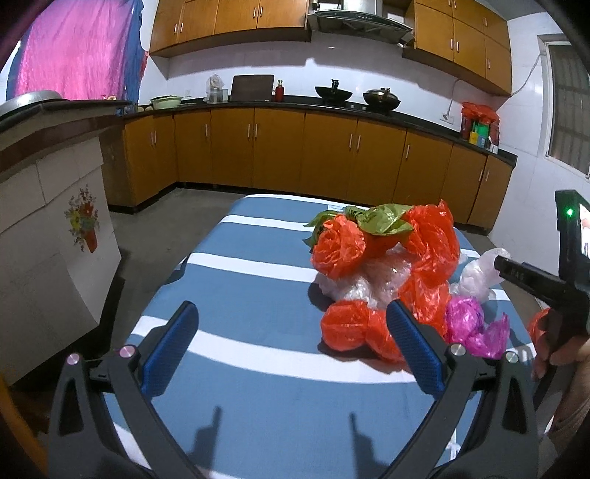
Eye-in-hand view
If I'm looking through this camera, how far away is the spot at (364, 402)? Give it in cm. The depth is 15.2cm.
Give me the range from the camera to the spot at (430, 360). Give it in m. Approximately 0.065m.
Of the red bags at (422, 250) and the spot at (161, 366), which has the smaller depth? the spot at (161, 366)
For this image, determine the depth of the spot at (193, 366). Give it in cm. Roughly 16.9cm.
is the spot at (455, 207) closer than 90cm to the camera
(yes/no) No.
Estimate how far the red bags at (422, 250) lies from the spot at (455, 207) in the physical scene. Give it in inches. That's roughly 73.1in.
